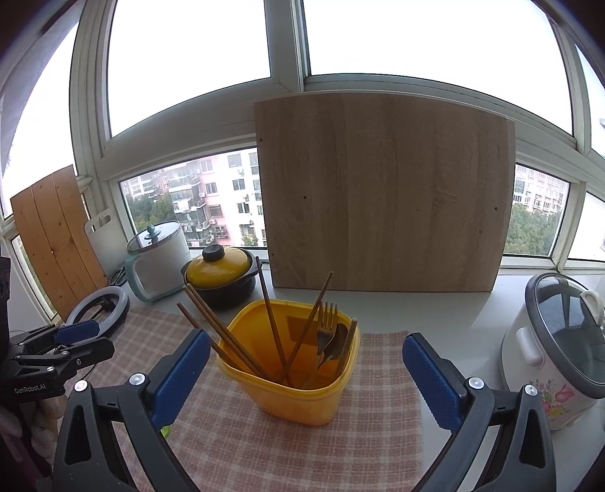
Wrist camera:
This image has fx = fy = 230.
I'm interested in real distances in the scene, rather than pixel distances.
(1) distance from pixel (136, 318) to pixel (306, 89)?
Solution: Approx. 26.3 in
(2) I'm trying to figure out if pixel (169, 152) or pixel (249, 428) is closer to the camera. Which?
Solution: Pixel (249, 428)
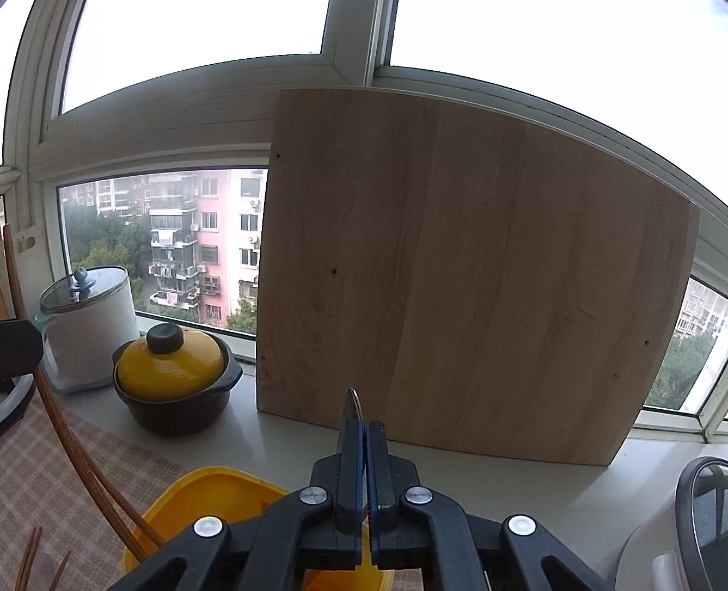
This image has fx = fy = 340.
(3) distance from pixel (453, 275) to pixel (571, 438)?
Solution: Approx. 11.5 in
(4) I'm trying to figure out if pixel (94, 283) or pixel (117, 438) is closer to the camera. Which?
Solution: Pixel (117, 438)
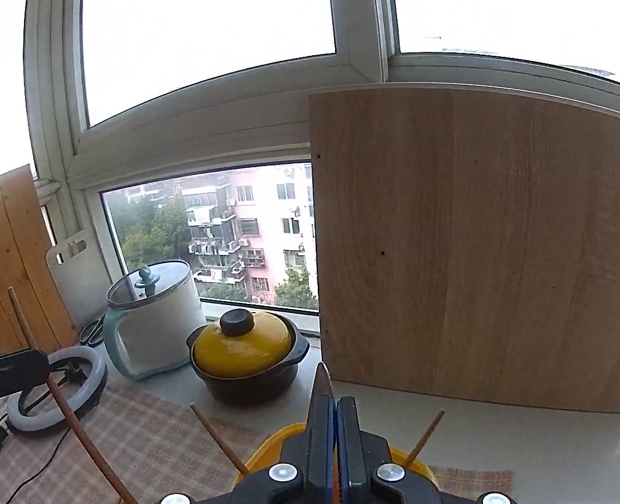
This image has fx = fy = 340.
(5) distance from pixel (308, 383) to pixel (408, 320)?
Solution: Approx. 7.4 in
